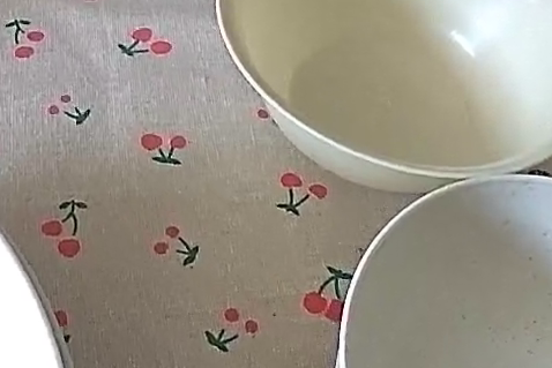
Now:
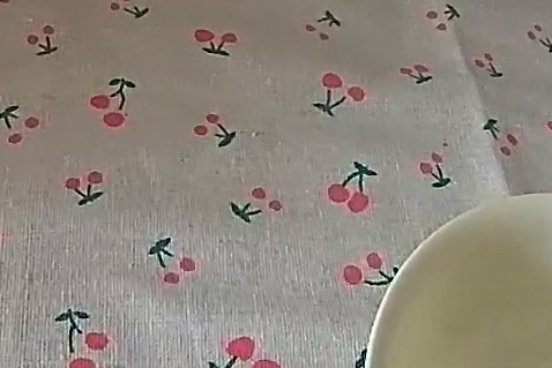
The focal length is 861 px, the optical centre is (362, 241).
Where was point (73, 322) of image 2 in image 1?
[18, 26]
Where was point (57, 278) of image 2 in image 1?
[6, 2]
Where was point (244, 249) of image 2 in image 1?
out of view
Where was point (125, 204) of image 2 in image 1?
out of view
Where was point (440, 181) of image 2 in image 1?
out of view
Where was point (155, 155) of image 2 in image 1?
out of view
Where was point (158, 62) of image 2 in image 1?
out of view
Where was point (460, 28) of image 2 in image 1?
out of view
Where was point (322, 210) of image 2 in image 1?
out of view
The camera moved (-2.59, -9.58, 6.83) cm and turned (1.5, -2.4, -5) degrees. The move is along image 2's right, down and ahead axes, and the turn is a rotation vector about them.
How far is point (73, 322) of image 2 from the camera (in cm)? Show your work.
Same point in image 1: (18, 26)
Lens distortion: too large to triangulate
Depth by eye ≈ 20.7 cm
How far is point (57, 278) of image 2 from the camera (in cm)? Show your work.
Same point in image 1: (6, 2)
Lens distortion: too large to triangulate
Depth by eye ≈ 21.2 cm
